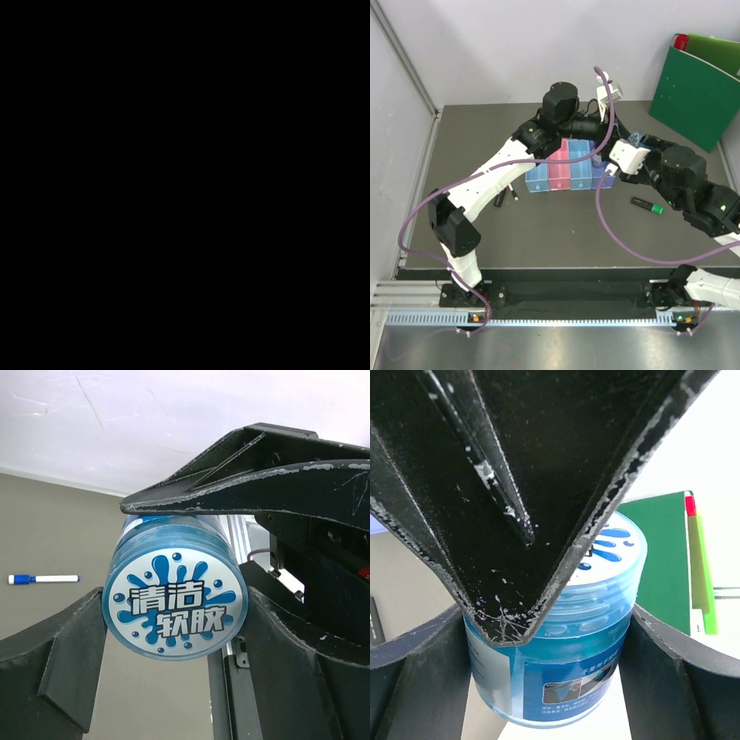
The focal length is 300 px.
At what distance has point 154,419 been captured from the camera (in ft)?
1.901

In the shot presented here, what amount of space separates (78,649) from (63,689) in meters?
0.013

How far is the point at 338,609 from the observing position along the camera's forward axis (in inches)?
5.66

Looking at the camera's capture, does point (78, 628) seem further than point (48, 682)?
Yes

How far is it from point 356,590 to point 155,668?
1.353ft

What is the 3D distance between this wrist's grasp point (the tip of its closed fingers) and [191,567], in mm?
30

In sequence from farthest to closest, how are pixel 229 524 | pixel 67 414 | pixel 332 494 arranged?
pixel 229 524 > pixel 67 414 > pixel 332 494

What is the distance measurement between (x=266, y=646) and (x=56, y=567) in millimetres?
500

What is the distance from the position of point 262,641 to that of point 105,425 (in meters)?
0.592

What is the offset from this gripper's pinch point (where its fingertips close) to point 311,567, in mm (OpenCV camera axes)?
(69, -13, 6)

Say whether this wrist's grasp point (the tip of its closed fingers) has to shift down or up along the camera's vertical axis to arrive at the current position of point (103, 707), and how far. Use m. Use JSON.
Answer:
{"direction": "down", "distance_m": 0.203}

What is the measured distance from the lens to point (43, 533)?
0.548m

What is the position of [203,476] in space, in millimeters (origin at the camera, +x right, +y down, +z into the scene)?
(9, -41, 159)

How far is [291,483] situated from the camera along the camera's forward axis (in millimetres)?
121

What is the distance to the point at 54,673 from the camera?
0.231ft

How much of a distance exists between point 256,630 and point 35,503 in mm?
589

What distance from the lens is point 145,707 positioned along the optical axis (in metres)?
0.451

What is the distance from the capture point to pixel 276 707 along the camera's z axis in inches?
3.14

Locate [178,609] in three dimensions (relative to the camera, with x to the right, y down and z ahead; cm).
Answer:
(-0.3, 2.4, 13.3)

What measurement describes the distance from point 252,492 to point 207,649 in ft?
0.247

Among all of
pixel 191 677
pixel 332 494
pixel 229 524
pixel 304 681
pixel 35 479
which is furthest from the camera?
pixel 229 524

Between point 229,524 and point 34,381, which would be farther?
point 229,524

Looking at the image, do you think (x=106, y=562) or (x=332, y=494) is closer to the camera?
(x=332, y=494)

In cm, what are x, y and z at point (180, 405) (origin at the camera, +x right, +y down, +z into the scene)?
(-0.8, -27.9, 56.0)

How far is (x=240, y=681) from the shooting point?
0.523 m

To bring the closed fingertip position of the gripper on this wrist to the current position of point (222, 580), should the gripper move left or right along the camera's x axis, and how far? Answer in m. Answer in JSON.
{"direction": "right", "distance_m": 0.021}

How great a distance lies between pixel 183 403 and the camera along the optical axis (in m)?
0.558
